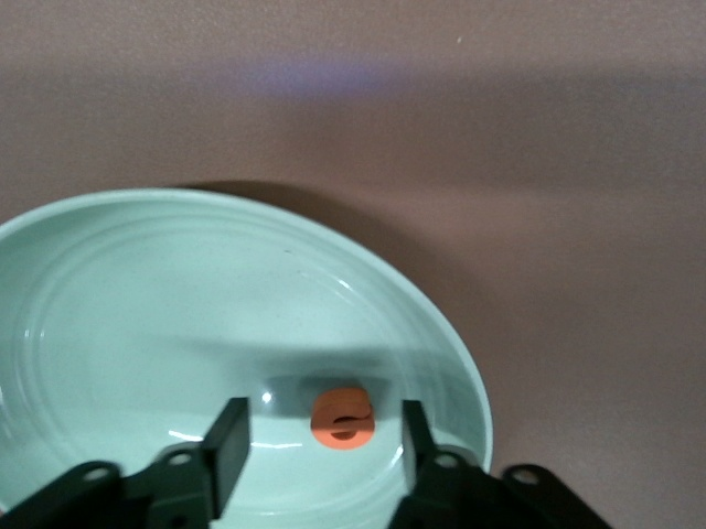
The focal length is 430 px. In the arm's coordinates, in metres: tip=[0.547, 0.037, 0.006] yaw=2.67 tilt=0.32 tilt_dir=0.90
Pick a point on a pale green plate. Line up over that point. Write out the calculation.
Pale green plate: at (156, 305)
Where the gripper would land: (327, 421)
Error right in the image ~ -0.063 m
Error up in the image ~ 0.046 m
Image right, in the arm's axes = (cos(yaw), sin(yaw)) = (cos(2.67), sin(2.67)) = (-0.891, 0.454)
Image up, in the arm's axes = (-sin(yaw), cos(yaw)) = (-0.454, -0.891)
Move = error right * image right + error up * image up = -0.063 * (-0.891, 0.454) + 0.046 * (-0.454, -0.891) = (0.035, -0.070) m
New position = tip + move = (0.547, 0.037) + (0.035, -0.070) = (0.582, -0.033) m
Length of the move = sqrt(0.035**2 + (-0.070)**2) = 0.078 m
Lined up before the move (within 0.02 m)? 0.078 >= 0.02, so no
